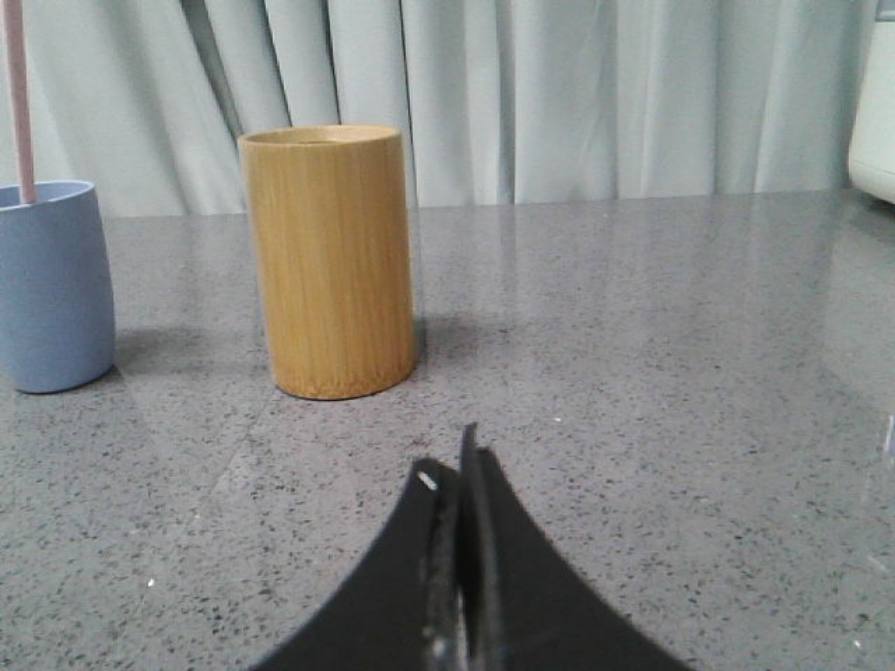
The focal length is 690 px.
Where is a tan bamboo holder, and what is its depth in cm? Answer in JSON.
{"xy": [327, 208], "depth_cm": 32.1}
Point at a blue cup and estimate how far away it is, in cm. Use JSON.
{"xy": [58, 311], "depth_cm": 36.6}
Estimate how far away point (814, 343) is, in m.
0.393
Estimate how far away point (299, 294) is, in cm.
33.8
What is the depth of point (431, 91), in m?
0.719
